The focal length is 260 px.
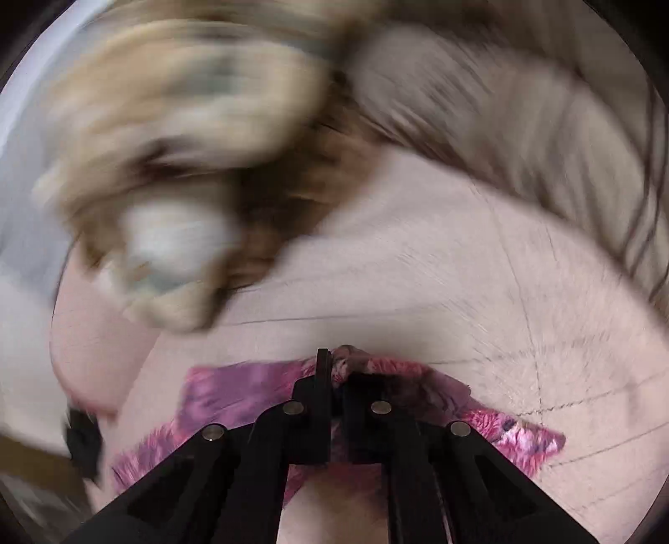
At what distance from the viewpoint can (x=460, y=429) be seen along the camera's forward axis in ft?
0.214

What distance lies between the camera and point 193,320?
0.194m

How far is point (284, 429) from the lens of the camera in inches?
2.75

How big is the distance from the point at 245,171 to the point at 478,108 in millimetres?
182

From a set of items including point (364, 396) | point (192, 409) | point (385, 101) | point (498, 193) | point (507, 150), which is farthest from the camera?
point (192, 409)

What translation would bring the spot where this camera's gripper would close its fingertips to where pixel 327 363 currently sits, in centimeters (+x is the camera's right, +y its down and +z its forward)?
(-0.2, -0.4, -2.0)

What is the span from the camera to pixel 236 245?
0.191 metres

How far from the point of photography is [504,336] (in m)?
0.121

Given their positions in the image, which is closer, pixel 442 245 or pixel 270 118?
pixel 270 118

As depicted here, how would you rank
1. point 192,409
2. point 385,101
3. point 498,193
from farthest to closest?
point 192,409 > point 385,101 > point 498,193

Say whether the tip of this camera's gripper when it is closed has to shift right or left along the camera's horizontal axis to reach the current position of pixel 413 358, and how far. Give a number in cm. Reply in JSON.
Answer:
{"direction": "right", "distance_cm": 5.0}

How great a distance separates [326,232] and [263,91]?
13.7 cm

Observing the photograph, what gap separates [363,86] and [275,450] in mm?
268

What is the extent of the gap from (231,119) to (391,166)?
0.156 m

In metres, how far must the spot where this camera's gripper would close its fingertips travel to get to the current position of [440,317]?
0.072

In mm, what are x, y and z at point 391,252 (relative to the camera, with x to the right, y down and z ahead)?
(45, -26, 180)

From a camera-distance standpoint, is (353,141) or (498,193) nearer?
(498,193)

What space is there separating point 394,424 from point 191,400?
0.865ft

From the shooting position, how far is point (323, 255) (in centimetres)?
21.1

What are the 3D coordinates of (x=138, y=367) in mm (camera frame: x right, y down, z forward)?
(-337, 138, 342)

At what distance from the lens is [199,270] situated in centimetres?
17.3

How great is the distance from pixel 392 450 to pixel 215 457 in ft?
0.168

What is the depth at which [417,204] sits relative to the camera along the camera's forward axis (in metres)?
0.183

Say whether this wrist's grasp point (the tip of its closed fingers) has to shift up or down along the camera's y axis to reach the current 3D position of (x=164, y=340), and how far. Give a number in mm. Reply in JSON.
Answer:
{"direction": "down", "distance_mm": 44}

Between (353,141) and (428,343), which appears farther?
(353,141)

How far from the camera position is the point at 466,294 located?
0.143 meters

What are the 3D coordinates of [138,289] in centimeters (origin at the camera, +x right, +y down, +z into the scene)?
(-16.8, 0.1, 17.8)
